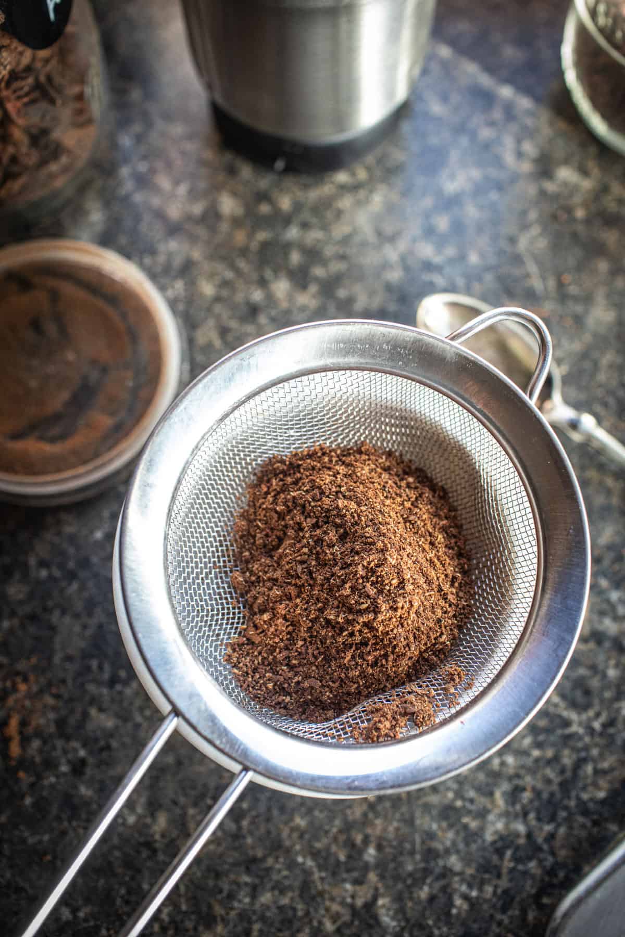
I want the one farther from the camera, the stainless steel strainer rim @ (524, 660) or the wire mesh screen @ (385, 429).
The wire mesh screen
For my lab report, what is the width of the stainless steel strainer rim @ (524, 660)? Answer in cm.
~11.2 cm
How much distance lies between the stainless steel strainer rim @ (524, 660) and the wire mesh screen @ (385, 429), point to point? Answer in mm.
~75 mm
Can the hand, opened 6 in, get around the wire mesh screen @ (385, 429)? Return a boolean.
True
